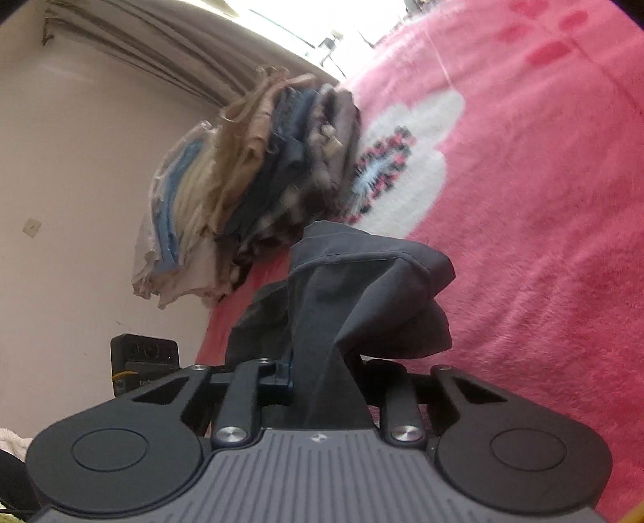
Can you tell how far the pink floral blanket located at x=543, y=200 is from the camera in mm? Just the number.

128

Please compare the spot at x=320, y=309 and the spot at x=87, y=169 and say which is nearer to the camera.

spot at x=320, y=309

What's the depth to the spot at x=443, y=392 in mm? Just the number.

74

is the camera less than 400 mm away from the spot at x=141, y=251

No.

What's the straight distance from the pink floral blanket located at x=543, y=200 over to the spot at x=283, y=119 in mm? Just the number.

307

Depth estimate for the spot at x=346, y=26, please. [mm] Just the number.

2021

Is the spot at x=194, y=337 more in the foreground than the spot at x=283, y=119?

No.

